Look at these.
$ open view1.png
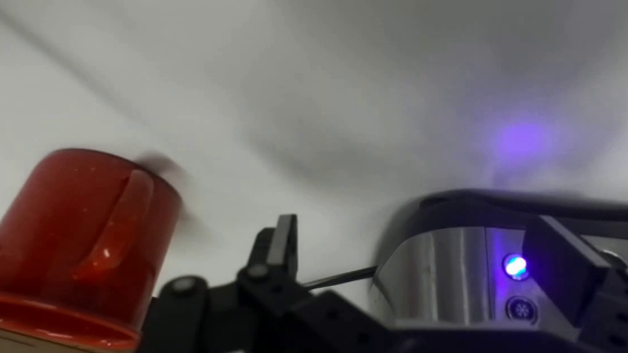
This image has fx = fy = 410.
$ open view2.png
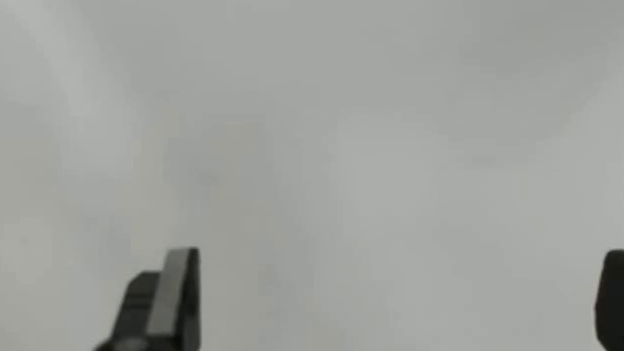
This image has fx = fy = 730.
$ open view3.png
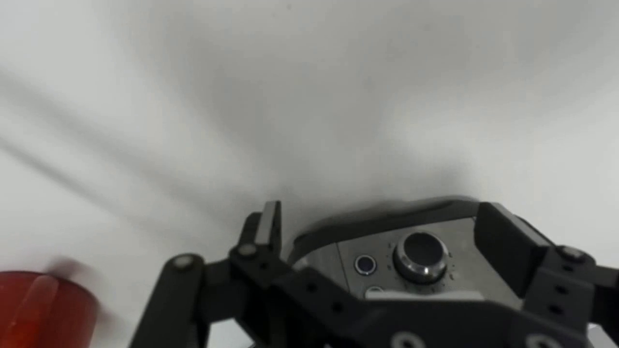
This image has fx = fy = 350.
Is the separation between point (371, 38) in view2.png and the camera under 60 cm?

Yes

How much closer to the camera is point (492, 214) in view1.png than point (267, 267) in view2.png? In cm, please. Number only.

24.3

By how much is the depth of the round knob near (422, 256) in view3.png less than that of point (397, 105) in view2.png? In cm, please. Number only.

22.8

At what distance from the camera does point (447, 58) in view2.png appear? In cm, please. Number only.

36.5

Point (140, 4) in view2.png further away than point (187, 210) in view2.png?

No

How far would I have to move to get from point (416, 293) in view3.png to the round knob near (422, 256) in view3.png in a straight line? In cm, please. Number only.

1.6

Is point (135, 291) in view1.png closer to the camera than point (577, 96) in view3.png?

No

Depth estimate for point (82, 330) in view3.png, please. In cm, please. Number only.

20.8

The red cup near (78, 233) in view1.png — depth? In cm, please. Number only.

18.7

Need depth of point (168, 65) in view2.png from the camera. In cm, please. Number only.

35.1

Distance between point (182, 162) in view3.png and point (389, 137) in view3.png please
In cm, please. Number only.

10.0

